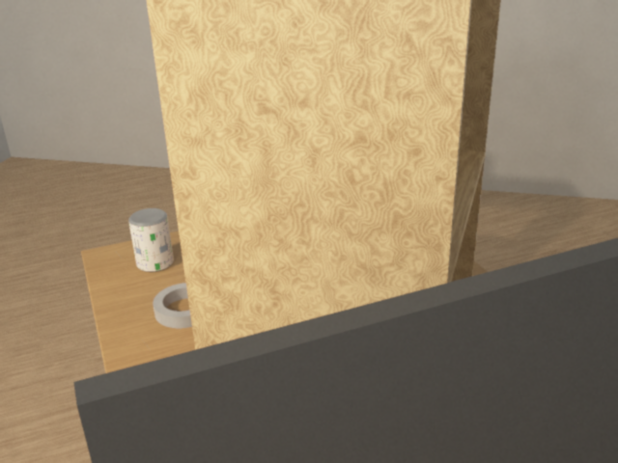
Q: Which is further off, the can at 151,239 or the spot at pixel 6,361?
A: Looks like the spot at pixel 6,361.
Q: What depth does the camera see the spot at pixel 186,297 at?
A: Approximately 1223 millimeters.
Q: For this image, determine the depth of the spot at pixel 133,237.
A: Around 1282 millimeters.
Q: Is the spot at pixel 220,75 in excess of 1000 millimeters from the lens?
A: no
